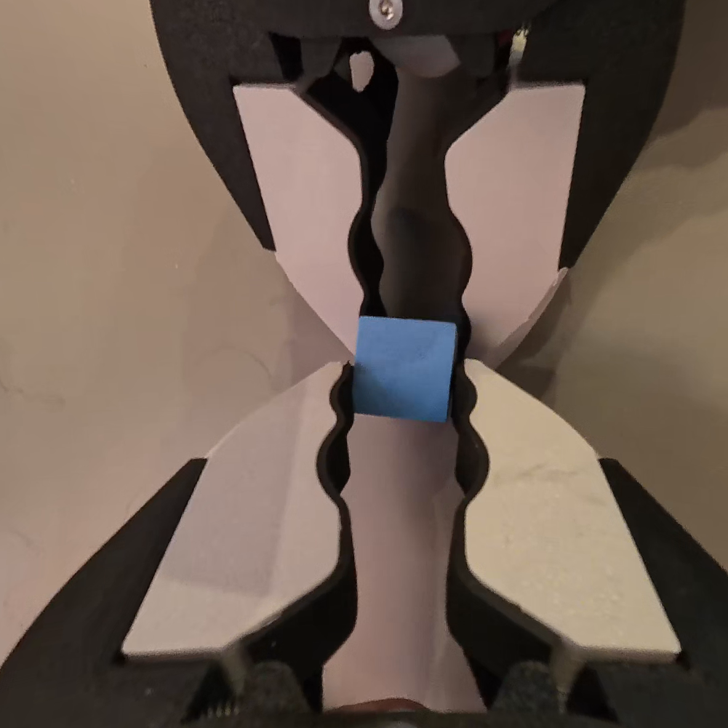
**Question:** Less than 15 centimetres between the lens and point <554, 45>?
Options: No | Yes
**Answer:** Yes

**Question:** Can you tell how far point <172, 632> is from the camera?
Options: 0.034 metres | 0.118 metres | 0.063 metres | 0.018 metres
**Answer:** 0.063 metres

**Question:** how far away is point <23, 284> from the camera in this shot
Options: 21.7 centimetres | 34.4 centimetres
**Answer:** 21.7 centimetres

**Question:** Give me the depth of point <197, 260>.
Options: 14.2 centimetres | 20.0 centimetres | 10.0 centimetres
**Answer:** 20.0 centimetres

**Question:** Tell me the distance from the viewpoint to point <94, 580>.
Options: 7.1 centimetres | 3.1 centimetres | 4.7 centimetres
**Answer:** 7.1 centimetres

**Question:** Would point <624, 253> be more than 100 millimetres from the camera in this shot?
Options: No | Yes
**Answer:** Yes

